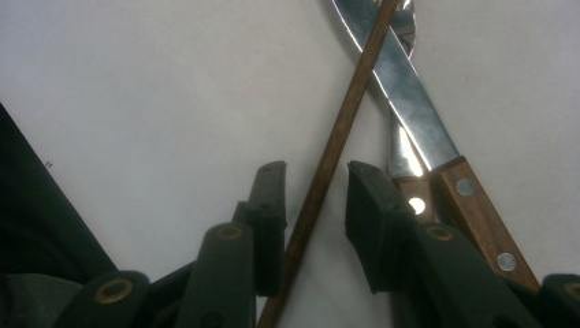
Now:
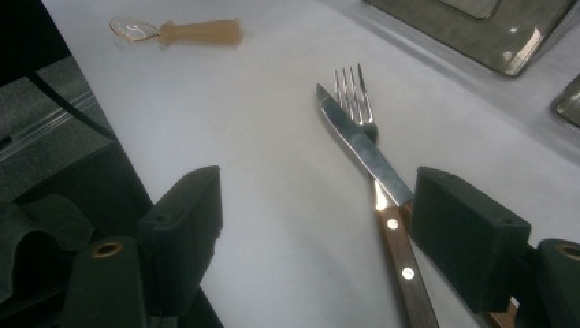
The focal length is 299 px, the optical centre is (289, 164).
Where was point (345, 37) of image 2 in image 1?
out of view
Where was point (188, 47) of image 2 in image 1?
out of view
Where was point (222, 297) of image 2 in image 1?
hidden
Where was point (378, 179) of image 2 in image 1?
[403, 121]
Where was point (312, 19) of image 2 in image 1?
out of view
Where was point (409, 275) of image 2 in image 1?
hidden
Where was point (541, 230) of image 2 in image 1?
out of view
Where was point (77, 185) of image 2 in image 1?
out of view
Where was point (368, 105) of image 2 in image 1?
out of view
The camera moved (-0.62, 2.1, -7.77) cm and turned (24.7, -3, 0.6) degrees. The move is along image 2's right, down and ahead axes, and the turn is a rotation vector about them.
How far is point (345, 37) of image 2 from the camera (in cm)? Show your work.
Same point in image 1: out of view, so can't triangulate
Depth by eye ≈ 25.5 cm
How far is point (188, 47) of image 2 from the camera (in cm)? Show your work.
Same point in image 1: out of view, so can't triangulate
Depth by eye ≈ 27.5 cm
